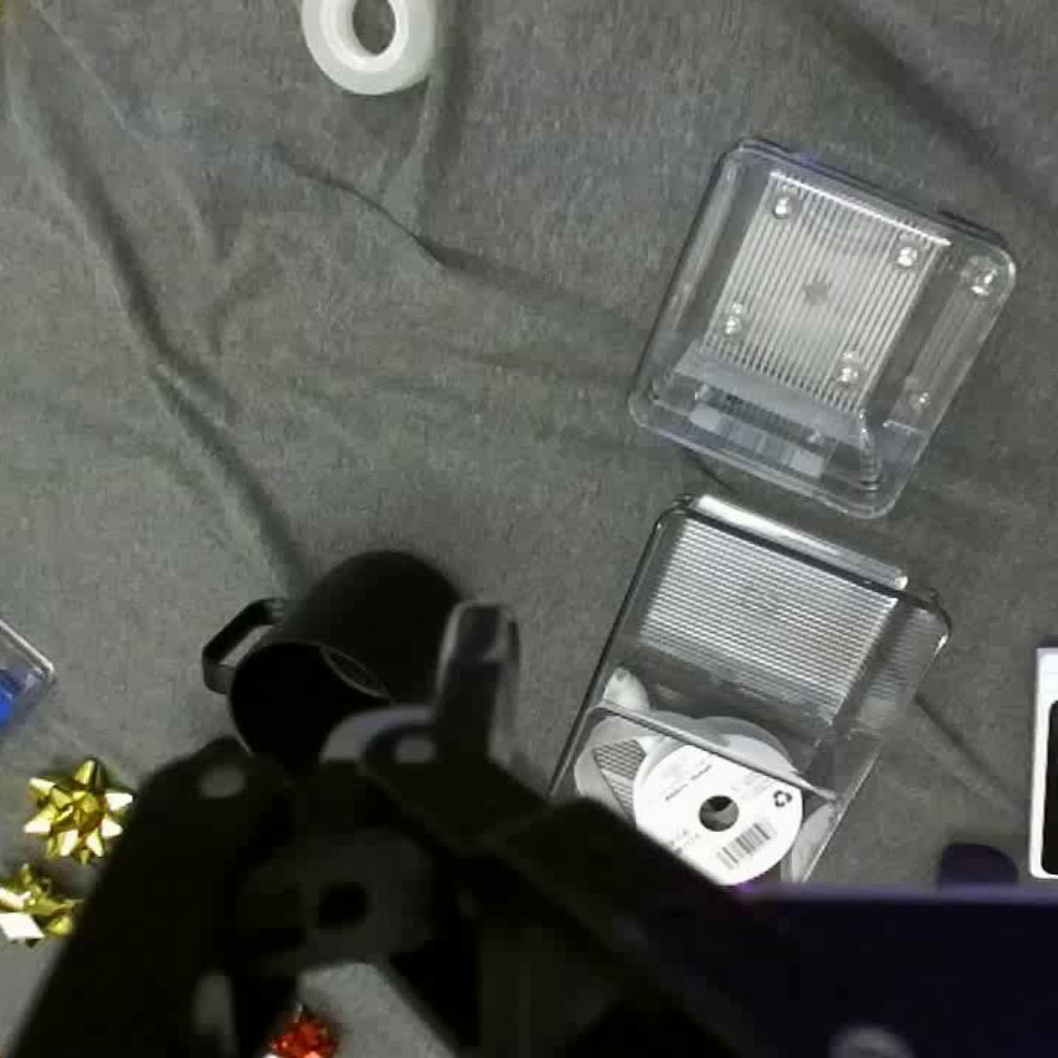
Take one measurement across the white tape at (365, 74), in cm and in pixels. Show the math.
Physical size ≈ 5.4 cm
Edges: (307, 47), (435, 47)
Size in the image = 435 − 307 = 128 px
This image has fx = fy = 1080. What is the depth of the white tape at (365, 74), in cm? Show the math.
Depth = focal length × physical size ÷ size in the image = 1080 × 5.4 ÷ 128 = 45.6 cm
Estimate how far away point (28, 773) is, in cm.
67.9
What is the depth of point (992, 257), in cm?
41.0
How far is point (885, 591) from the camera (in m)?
0.500
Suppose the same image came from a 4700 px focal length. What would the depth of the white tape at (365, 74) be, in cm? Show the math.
Depth = focal length × physical size ÷ size in the image = 4700 × 5.4 ÷ 128 = 198.3 cm
